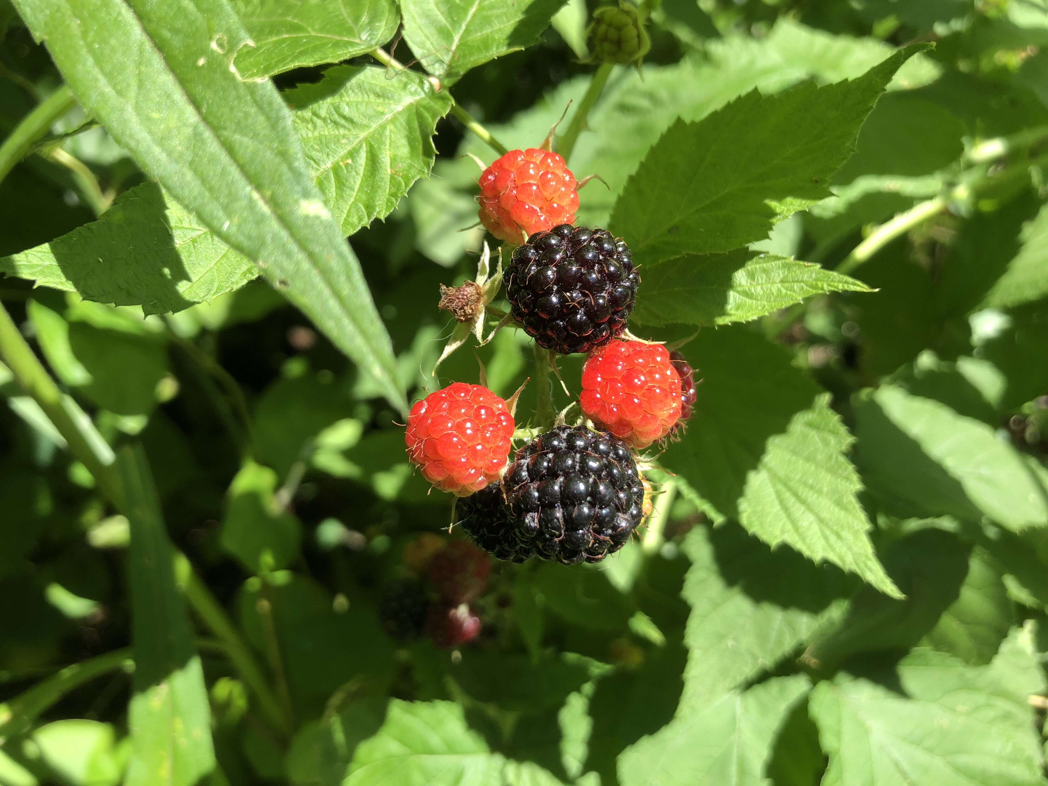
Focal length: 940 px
object width the red unripe raspberry seen at (460, 437) - 0.01 m
distance from the green leaf seen at (744, 167) to the red unripe raspberry seen at (460, 437) - 0.04 m
